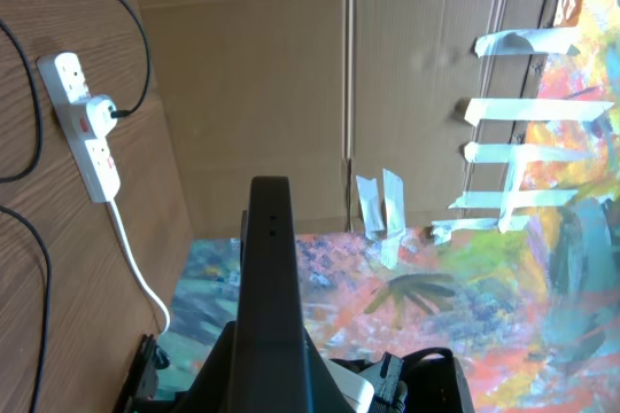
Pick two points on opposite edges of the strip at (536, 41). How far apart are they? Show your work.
True span ~ 20.6 cm
Endpoints: (475, 44), (575, 40)
Apparent span = sqrt((575 - 475)**2 + (44 - 40)**2) = 100 px
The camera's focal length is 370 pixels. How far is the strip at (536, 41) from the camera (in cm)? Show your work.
Depth = focal length * true span / apparent span = 370 * 20.6 / 100 = 76.2 cm
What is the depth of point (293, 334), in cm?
7.5
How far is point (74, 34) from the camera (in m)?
0.532
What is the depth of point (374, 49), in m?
0.822
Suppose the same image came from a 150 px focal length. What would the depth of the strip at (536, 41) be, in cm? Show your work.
Depth = focal length * true span / apparent span = 150 * 20.6 / 100 = 30.9 cm
